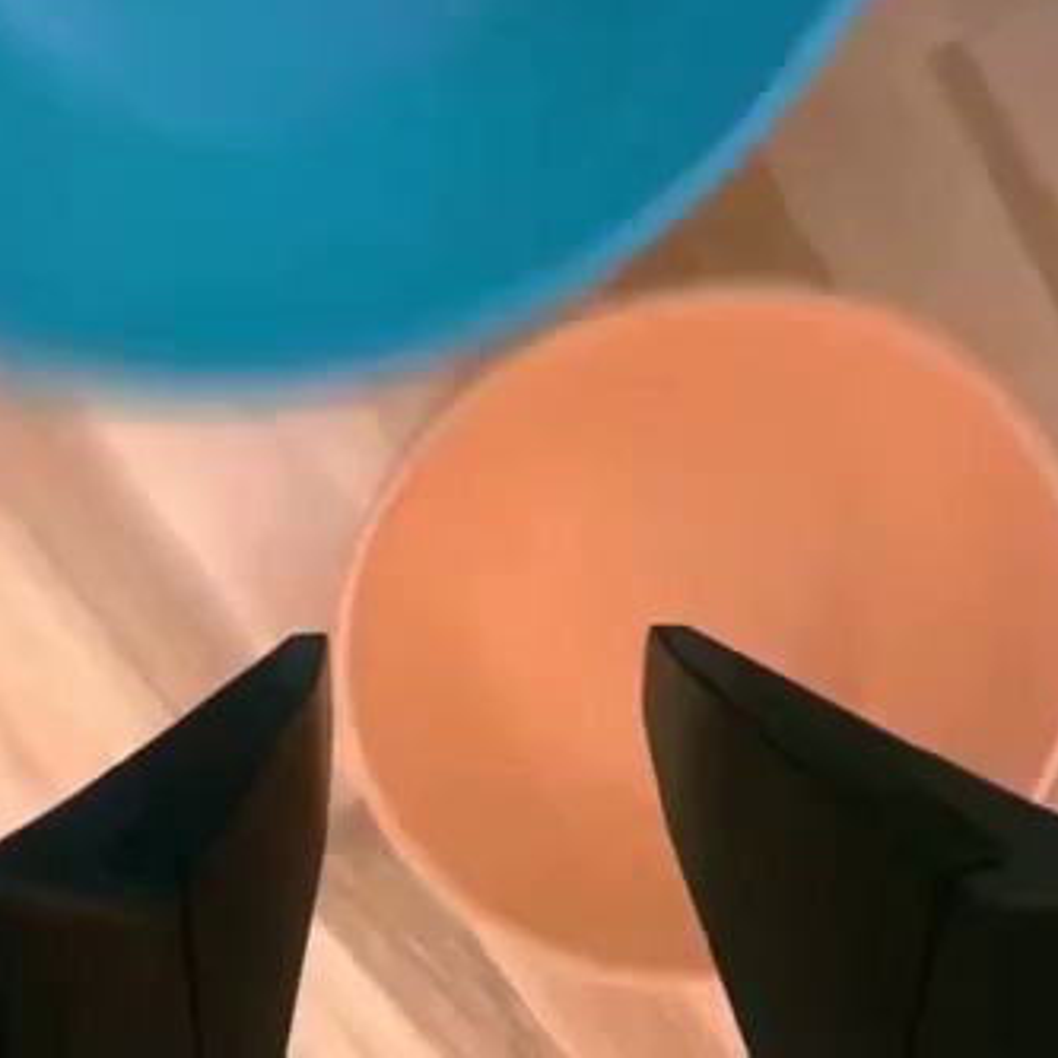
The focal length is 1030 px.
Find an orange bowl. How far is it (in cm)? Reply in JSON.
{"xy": [741, 468], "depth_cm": 25.7}
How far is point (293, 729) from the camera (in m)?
0.082
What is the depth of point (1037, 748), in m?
0.205
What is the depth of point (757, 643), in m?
0.267
